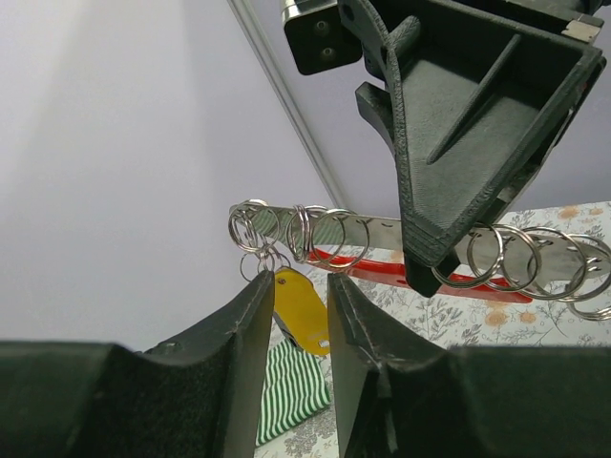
(1) Tell me the distance between the camera and the point at <285, 384>.
A. 41.4 centimeters
B. 58.9 centimeters
Solution: B
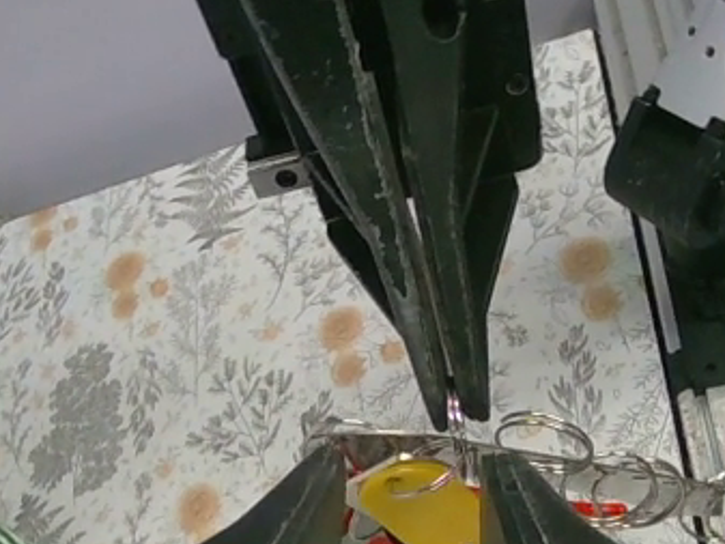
(2) Tell me the distance between the camera and the point at <429, 140>.
A. 9.1 centimeters
B. 16.9 centimeters
Solution: B
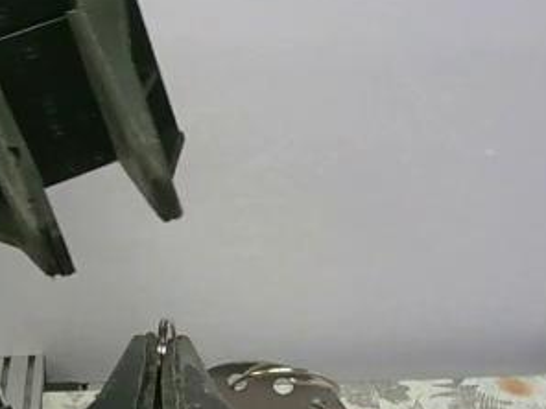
(3) Tell me the distance between the camera and the point at <414, 39>.
A. 83.9 centimeters
B. 184.1 centimeters
C. 17.4 centimeters
D. 38.2 centimeters
Solution: A
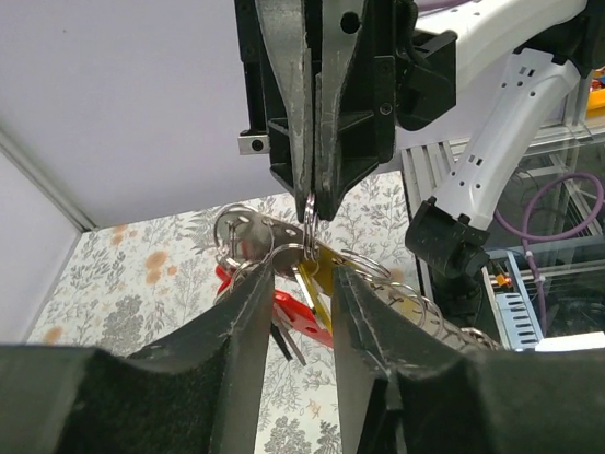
(4) Tell me the distance between the camera and the point at <153, 94>.
A. 141.3 centimeters
B. 75.6 centimeters
Solution: B
